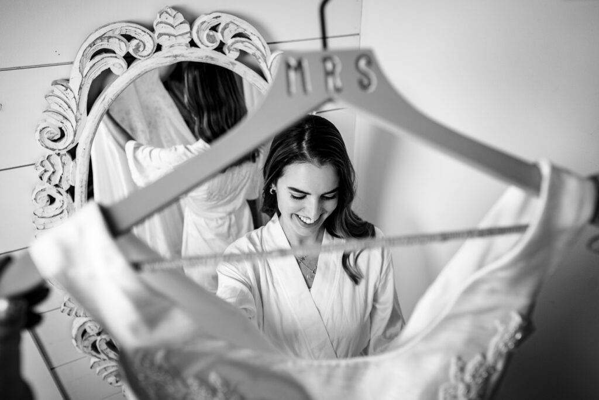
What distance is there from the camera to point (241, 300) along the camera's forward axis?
0.84 meters

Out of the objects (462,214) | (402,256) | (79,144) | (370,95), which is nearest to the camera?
(370,95)

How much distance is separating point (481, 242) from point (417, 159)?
62 cm

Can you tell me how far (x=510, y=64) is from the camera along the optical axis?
2.61 ft

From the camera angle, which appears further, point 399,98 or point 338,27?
point 338,27

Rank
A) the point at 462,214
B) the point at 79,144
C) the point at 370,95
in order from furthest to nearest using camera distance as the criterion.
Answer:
the point at 462,214, the point at 79,144, the point at 370,95

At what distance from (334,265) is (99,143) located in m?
0.55

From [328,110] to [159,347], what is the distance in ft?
2.70

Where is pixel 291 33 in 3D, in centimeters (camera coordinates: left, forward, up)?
(2, 104, 40)

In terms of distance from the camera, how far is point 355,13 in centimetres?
111

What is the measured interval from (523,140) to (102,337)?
100cm

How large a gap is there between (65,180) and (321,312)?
59 cm

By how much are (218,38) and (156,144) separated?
26cm

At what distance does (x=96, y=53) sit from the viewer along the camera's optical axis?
0.85 m

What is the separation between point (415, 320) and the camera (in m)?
0.57

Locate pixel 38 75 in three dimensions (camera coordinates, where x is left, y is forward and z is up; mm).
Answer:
(489, 818, 233)

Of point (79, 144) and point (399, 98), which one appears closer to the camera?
point (399, 98)

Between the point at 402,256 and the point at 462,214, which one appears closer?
the point at 462,214

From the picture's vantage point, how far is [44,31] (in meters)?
0.81

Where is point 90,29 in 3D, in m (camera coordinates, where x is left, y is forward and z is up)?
(0.40, 0.84, 0.33)

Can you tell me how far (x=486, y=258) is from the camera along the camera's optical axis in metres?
0.54

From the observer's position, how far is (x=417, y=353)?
20.6 inches

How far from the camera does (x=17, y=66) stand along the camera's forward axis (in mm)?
798
